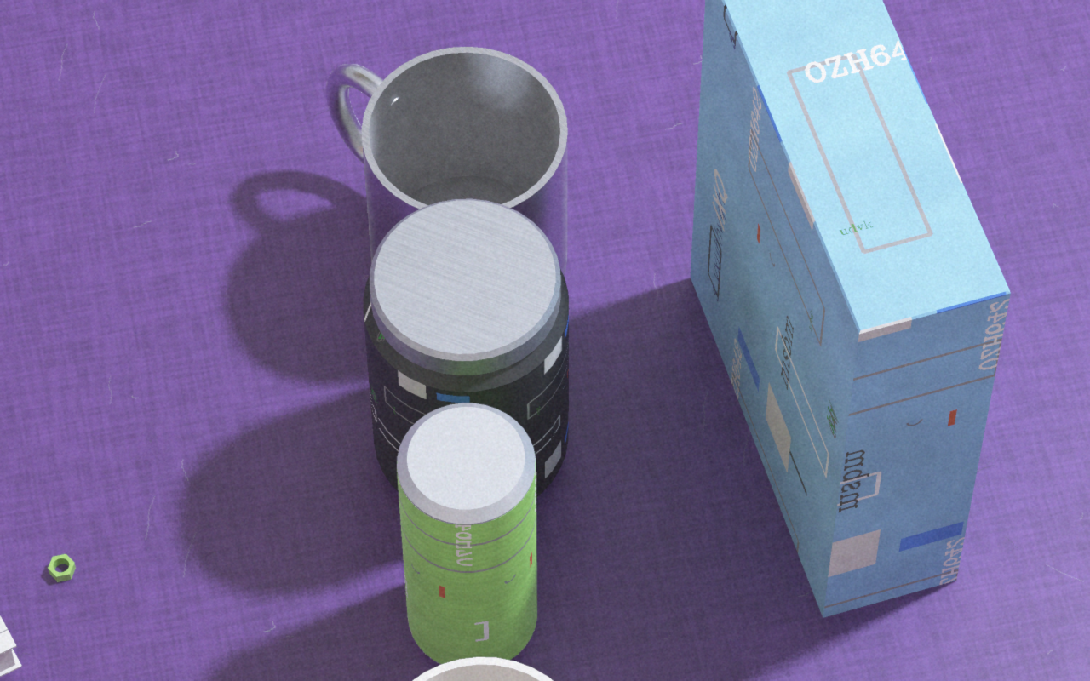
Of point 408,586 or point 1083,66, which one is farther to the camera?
point 1083,66

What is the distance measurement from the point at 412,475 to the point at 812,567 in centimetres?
19.9

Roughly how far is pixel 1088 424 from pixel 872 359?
248 millimetres

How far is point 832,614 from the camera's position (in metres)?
1.59

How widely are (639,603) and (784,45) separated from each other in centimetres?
26.1

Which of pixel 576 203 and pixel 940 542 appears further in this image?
pixel 576 203

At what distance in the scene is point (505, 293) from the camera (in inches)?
59.70

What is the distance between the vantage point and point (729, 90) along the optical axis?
150.1cm

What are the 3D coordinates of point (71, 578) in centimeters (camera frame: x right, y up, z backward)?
(-19.5, -9.8, -160.0)

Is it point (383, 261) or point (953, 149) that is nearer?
point (383, 261)

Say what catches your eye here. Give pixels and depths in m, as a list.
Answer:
- can (468, 533): 1.471 m
- nut (61, 561): 1.601 m

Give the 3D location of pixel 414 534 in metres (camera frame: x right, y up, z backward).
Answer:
(-0.050, -0.075, -1.491)

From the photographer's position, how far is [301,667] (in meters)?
1.58

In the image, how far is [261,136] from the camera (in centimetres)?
171.3

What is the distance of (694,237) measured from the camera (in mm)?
1643

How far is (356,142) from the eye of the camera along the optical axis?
1674 millimetres

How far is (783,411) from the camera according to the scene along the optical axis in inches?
61.38

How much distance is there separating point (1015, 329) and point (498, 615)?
27.8 cm
